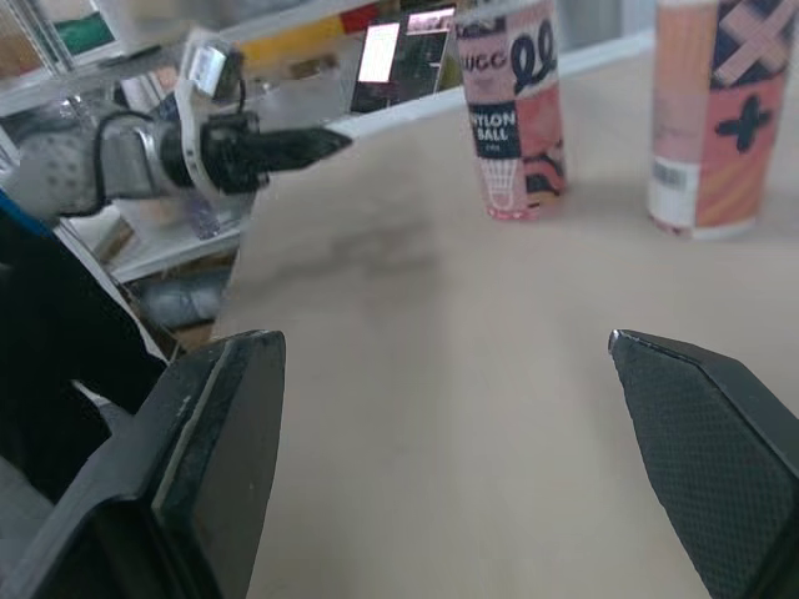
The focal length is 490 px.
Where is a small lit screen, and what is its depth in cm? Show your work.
Pixel: (378, 54)
Opposite edges: (372, 83), (384, 24)
Size in the image = sqrt((384 - 372)^2 + (83 - 24)^2) = 60 px
Real size ≈ 11.6 cm
Distance = focal length * real size / size in the image = 490 * 11.6 / 60 = 94.7 cm
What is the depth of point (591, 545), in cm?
16.7
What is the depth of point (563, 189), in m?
0.371
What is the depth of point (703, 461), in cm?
7.2
